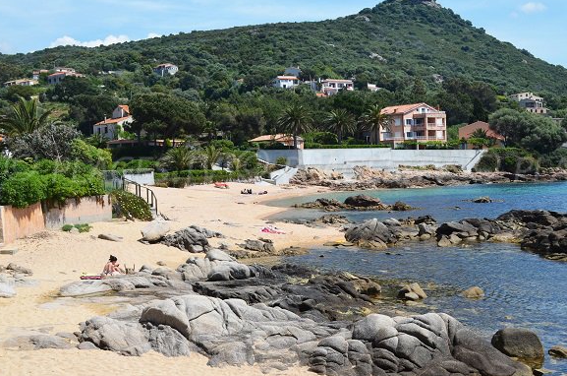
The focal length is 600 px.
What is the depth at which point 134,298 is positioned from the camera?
60.3ft

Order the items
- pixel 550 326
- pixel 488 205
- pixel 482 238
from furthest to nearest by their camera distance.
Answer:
pixel 488 205
pixel 482 238
pixel 550 326

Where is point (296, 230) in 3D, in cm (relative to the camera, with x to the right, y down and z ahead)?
(82, 274, 3873)

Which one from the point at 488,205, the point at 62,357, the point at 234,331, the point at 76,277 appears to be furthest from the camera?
the point at 488,205

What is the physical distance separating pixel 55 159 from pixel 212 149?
3928 centimetres

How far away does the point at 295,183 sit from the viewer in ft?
259

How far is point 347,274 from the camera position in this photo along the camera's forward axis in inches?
920

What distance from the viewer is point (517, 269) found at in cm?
2702

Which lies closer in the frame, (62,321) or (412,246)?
(62,321)

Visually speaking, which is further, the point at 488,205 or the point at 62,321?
the point at 488,205

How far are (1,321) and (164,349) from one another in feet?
15.1

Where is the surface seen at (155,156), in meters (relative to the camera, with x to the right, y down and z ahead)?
(-16.93, -4.10, 79.86)

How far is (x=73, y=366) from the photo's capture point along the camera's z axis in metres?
12.5

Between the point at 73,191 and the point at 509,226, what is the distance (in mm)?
26604

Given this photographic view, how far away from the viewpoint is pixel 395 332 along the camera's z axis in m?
14.6

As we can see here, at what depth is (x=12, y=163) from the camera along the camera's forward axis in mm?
29334

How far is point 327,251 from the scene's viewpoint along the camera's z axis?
3186cm

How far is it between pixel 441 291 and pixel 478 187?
60730 millimetres

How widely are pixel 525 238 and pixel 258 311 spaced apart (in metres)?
22.4

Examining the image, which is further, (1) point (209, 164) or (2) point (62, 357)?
(1) point (209, 164)

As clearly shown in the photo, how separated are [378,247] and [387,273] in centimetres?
727

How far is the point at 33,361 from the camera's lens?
12574 mm

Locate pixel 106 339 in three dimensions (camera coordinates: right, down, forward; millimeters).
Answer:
(-4076, 3476, 13890)
